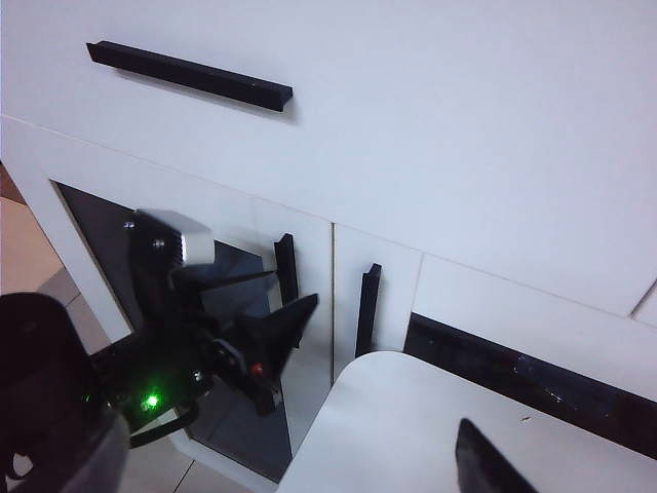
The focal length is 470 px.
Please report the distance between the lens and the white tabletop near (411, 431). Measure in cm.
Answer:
I'd estimate 34.5 centimeters.
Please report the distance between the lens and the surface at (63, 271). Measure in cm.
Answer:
I'd estimate 143.4 centimeters.
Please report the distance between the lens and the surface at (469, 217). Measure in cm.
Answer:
I'd estimate 27.9 centimeters.
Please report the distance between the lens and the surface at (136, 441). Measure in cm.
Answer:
I'd estimate 29.1 centimeters.
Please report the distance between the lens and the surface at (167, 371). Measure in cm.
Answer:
I'd estimate 29.8 centimeters.
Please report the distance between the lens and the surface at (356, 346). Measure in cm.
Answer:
I'd estimate 41.5 centimeters.
